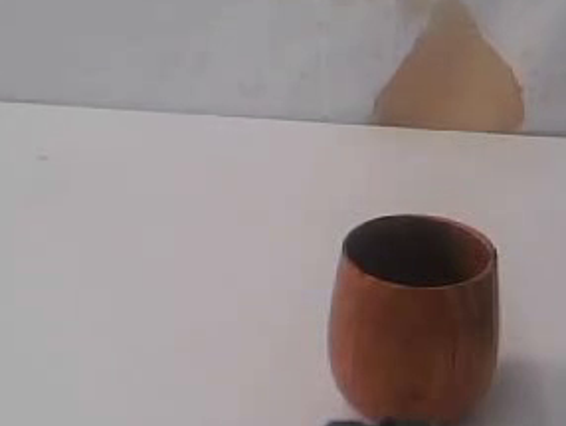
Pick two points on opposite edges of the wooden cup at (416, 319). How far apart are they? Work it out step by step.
Physical size: about 6.9 cm
Endpoints: (329, 319), (497, 319)
Size in the image = 497 - 329 = 168 px
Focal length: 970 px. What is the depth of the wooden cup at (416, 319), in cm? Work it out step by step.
Depth = focal length * physical size / size in the image = 970 * 6.9 / 168 = 39.8 cm
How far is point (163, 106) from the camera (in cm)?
72.7
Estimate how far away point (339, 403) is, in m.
0.43
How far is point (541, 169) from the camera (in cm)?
67.2
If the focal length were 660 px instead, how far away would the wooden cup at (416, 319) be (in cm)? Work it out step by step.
Depth = focal length * physical size / size in the image = 660 * 6.9 / 168 = 27.1 cm
